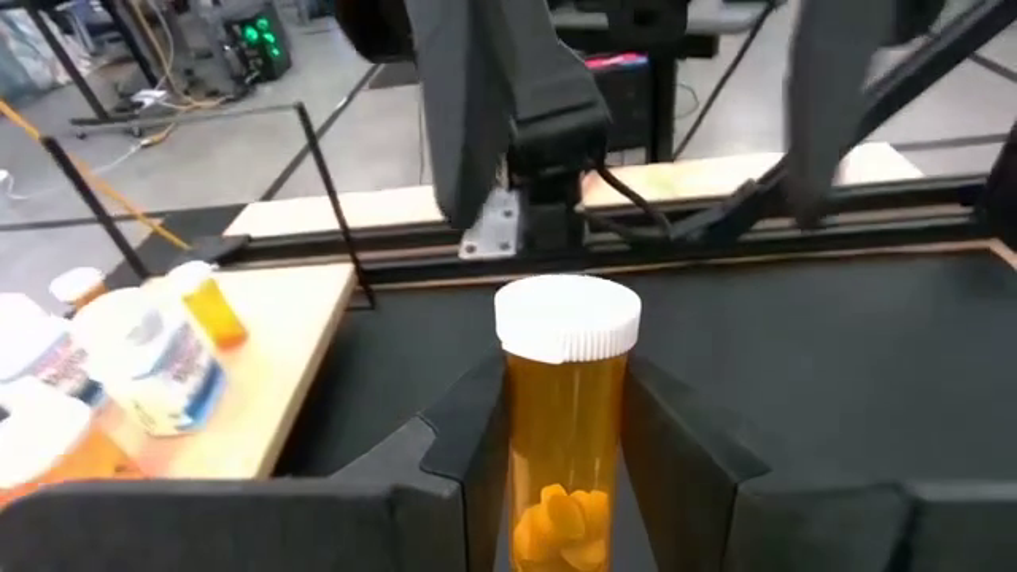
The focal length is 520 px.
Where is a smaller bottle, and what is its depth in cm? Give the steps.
Location: (193, 277)
Opposite edges: (185, 263), (236, 346)
Span in the image = √((236 - 185)² + (346 - 263)²) = 97 px
Physical span ≈ 6.5 cm
Depth = focal length · physical span / span in the image = 520 · 6.5 / 97 = 34.8 cm
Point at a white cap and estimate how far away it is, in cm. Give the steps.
Location: (566, 315)
Opposite edges: (496, 319), (639, 319)
Span in the image = 639 - 496 = 143 px
Physical span ≈ 2.5 cm
Depth = focal length · physical span / span in the image = 520 · 2.5 / 143 = 9.1 cm
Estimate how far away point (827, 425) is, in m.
0.304
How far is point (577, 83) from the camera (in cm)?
37.3
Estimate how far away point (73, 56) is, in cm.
350.8
